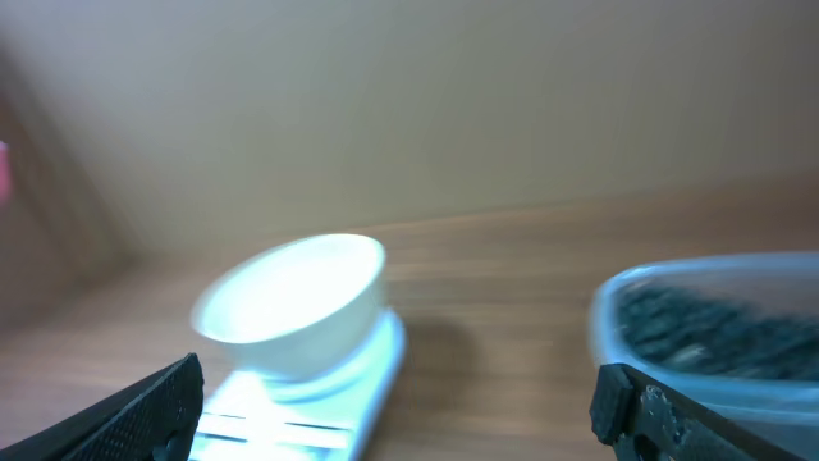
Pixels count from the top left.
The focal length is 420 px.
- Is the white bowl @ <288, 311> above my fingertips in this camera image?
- Yes.
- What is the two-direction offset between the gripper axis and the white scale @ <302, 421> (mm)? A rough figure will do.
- 82 millimetres left and 201 millimetres down, then it's aligned.
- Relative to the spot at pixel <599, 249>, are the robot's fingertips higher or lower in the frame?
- The robot's fingertips are lower in the frame.
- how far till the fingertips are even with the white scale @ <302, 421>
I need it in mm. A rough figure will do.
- 160 millimetres or so.
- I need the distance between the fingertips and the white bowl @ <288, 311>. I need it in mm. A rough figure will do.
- It's 369 millimetres.
